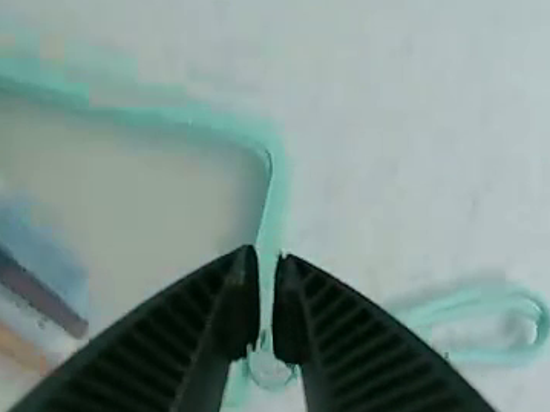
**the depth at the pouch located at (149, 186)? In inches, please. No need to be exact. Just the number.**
12

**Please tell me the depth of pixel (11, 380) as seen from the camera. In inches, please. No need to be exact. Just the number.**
12

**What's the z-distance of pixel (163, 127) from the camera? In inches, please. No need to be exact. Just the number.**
12

